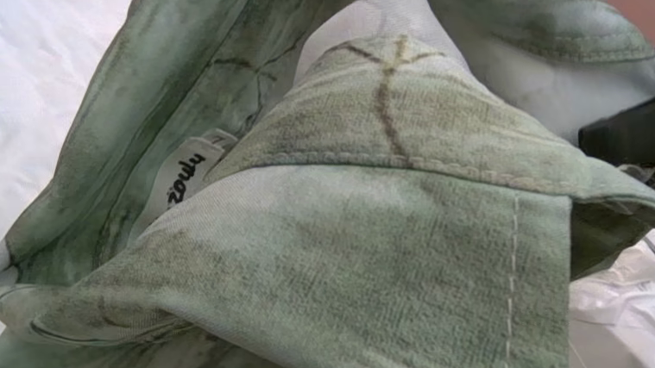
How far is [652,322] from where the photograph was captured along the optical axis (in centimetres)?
95.2

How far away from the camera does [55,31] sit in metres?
0.780

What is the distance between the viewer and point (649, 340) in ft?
3.053

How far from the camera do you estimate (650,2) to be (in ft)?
7.069

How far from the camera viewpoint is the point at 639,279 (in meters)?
1.014

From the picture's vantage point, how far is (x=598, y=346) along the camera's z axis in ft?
3.121

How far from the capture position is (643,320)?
37.57 inches

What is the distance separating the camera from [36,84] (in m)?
0.671
